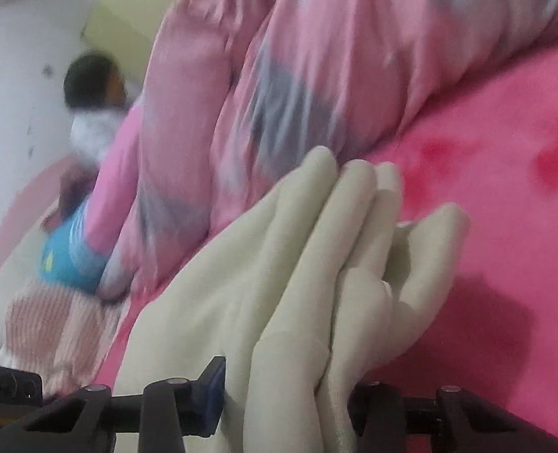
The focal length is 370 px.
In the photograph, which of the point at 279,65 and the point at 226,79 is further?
the point at 226,79

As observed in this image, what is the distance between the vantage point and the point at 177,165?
0.596 m

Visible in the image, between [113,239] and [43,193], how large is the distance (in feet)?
3.385

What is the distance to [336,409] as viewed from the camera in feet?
0.275

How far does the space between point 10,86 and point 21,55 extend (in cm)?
28.0

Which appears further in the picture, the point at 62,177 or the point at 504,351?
the point at 62,177

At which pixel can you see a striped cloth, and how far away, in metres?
(45, 327), 0.684 metres

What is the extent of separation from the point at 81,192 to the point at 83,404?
125.4cm

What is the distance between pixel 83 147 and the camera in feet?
3.828

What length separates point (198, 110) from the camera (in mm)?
569

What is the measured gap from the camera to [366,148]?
42.3cm

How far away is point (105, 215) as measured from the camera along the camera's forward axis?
0.765m

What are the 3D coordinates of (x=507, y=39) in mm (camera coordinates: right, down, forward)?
(225, -195, 287)

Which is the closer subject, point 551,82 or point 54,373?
point 551,82

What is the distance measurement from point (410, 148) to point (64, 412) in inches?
14.68

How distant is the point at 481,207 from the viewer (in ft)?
0.806

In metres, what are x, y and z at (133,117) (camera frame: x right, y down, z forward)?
(-0.304, -0.239, 0.728)

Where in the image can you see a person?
(92,82)

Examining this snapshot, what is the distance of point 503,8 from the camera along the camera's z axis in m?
0.264
